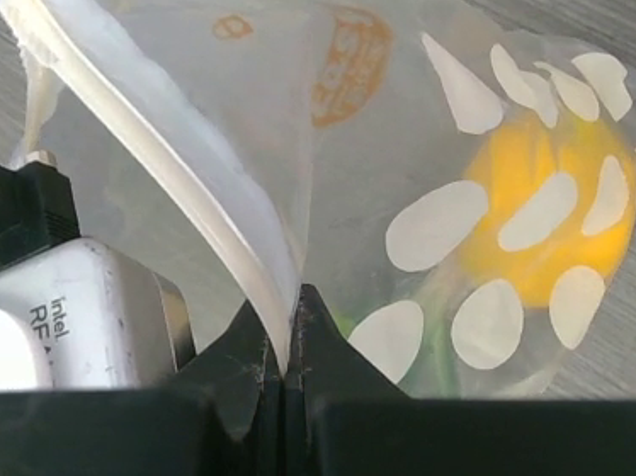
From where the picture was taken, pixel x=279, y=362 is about 9.5cm away.
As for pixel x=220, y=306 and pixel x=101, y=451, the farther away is pixel x=220, y=306.
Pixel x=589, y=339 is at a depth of 30.6cm.
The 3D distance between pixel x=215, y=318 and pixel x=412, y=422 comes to 36.3cm.
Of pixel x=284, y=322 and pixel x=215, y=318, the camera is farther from pixel x=215, y=318.
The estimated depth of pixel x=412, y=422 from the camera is 3.4cm.
